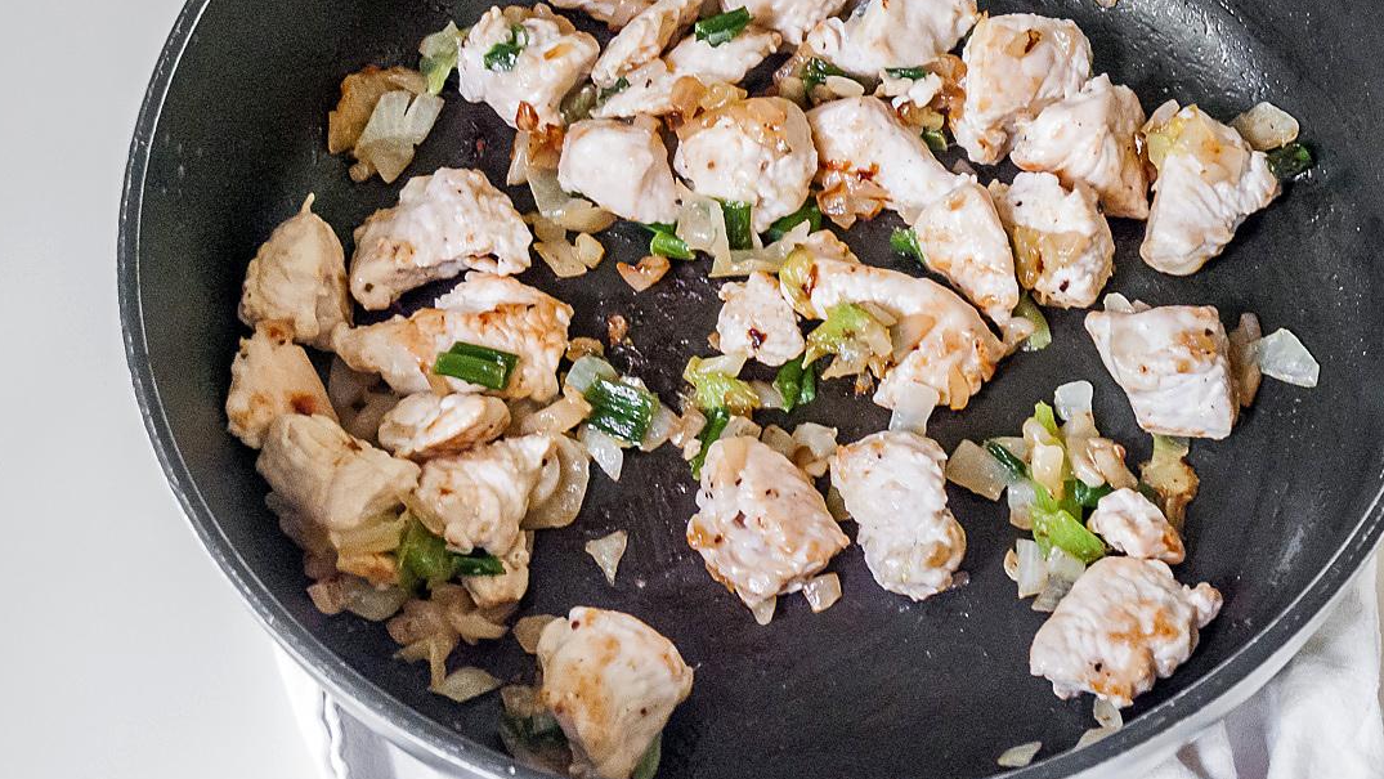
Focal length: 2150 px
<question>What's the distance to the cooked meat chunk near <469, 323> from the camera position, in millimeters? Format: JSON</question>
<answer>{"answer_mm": 470}</answer>
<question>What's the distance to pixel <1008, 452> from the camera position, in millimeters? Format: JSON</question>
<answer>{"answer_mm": 466}</answer>
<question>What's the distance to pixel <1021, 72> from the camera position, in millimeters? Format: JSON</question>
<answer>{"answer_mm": 489}</answer>
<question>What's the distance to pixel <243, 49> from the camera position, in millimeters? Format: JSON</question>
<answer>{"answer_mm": 482}</answer>
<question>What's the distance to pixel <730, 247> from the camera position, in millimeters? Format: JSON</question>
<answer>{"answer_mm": 491}</answer>
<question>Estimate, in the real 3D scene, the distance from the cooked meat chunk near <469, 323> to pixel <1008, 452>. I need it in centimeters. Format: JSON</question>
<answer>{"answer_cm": 12.1}</answer>
